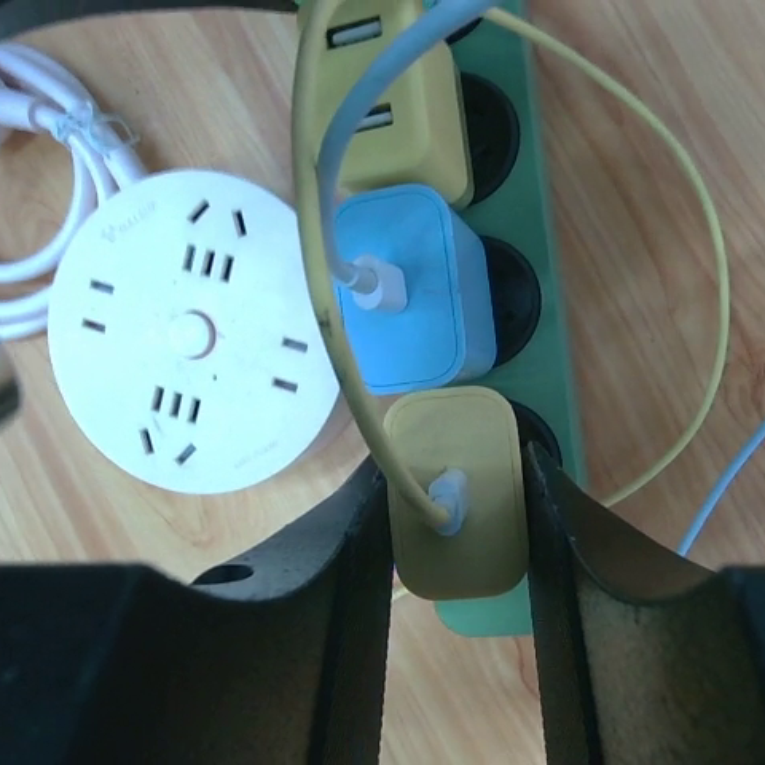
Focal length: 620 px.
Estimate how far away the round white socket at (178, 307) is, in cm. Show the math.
True size ~ 9.9 cm
Opposite edges: (146, 179), (224, 491)
Size in pixels = sqrt((224 - 146)**2 + (491 - 179)**2) = 322 px
Depth = focal length * true size / size in pixels = 620 * 9.9 / 322 = 19.1 cm
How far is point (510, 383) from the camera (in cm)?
16.0
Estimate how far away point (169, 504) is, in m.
0.226
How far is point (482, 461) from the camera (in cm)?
12.2
